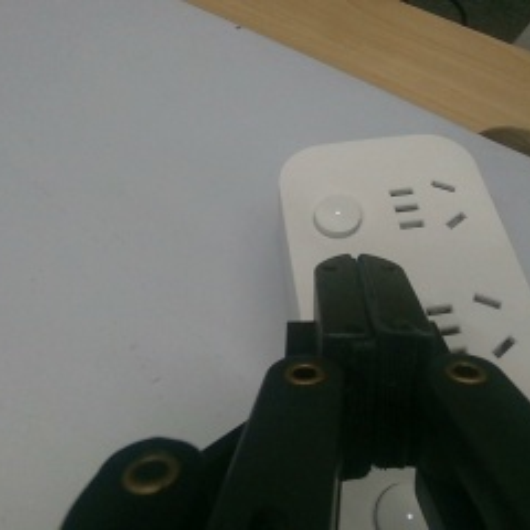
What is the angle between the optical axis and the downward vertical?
30°
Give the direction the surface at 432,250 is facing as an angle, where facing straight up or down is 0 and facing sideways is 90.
1°
